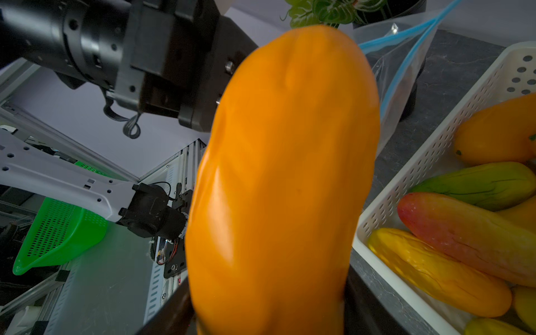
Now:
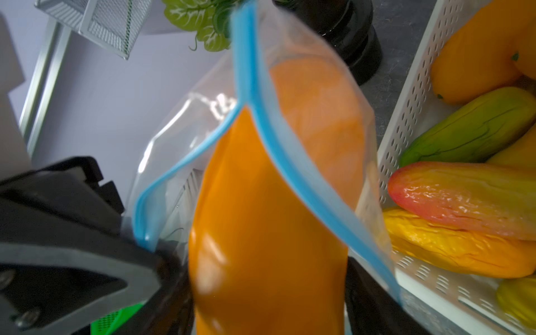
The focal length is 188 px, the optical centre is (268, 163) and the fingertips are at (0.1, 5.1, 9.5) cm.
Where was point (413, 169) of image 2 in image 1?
[426, 194]
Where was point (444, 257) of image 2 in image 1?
[430, 279]
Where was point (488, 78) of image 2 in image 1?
[504, 151]
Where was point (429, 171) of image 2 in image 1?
[441, 198]
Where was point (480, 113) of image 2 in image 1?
[491, 174]
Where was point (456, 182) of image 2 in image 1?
[463, 213]
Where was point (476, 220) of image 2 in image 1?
[472, 249]
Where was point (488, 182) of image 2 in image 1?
[491, 220]
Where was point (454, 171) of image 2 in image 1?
[464, 204]
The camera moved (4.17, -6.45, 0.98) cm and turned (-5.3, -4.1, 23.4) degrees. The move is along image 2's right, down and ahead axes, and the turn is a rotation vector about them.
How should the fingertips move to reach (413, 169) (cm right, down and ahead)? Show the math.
Same point in image 1: (426, 194)
Lens distortion: small
Corrected for the turn = (426, 194) rotated by (5.3, 4.1, -23.4) degrees = (447, 106)
Disparity in y = 106 − 169 = -63 px
Pixels from centre = 106 − 163 = -57 px
Depth = (focal length × move down − pixels from centre × move ahead) ÷ disparity = (188 × (-6.45) − (-57) × 0.98) ÷ (-63) = (-1212.6 − (-55.86)) ÷ (-63) = -1156.74 ÷ (-63) = 18.4 cm
Right of the camera = (x − centre x) × depth ÷ focal length = (413 − 268) × 18.4 ÷ 188 = 14.2 cm
Down from the camera = (y − centre y) × depth ÷ focal length = (169 − 163) × 18.4 ÷ 188 = 0.6 cm
Offset = (right, down, depth) − fingertips = (14.2, 0.6, 18.4) − (0.1, 5.1, 9.5) = (14.1, -4.5, 8.9) cm
Is that point where the fingertips would close? no
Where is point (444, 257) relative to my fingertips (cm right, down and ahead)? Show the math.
Same point in image 1: (430, 279)
Lens distortion: small
Corrected for the turn = (430, 279) rotated by (5.3, 4.1, -23.4) degrees = (480, 187)
Disparity in y = 187 − 257 = -70 px
Pixels from centre = 187 − 163 = 24 px
Depth = (focal length × move down − pixels from centre × move ahead) ÷ disparity = (188 × (-6.45) − 24 × 0.98) ÷ (-70) = (-1212.6 − 23.52) ÷ (-70) = -1236.12 ÷ (-70) = 17.7 cm
Right of the camera ≈ 16.6 cm
Down from the camera ≈ 8.3 cm
Offset = (right, down, depth) − fingertips = (16.6, 8.3, 17.7) − (0.1, 5.1, 9.5) = (16.5, 3.2, 8.2) cm
Is that point where the fingertips would close? no
